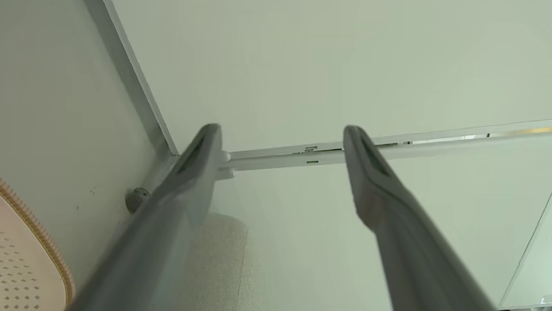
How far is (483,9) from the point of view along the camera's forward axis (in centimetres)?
62.8

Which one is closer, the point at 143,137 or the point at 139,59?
the point at 139,59

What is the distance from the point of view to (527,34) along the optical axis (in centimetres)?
65.7

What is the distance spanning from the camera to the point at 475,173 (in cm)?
93.9

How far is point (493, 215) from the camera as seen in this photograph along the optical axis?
41.72 inches

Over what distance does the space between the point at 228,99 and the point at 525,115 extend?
795 mm

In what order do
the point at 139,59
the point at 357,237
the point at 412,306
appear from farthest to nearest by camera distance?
the point at 357,237 > the point at 139,59 > the point at 412,306

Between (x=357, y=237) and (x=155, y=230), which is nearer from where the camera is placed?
(x=155, y=230)

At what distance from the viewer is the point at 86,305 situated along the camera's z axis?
0.058 meters

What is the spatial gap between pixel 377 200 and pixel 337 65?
0.707 metres

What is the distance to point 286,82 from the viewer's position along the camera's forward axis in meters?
0.772

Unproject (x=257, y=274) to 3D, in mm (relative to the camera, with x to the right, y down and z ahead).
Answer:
(-39, 262, 717)

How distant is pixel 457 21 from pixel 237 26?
19.45 inches

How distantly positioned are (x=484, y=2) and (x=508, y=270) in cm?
112.6

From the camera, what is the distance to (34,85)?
552 mm

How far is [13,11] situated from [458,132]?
105.4 centimetres

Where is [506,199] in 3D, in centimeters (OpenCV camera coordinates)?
(74.7, 14.2, 100.6)

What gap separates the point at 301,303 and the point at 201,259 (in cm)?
100.9

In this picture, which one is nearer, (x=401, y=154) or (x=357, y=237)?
(x=401, y=154)

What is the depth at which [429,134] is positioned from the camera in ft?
2.809

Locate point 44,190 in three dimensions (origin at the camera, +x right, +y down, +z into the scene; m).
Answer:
(-0.432, 0.065, 0.572)

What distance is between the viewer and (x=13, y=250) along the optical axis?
41.1cm

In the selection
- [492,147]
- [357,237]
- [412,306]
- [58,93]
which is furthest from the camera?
[357,237]
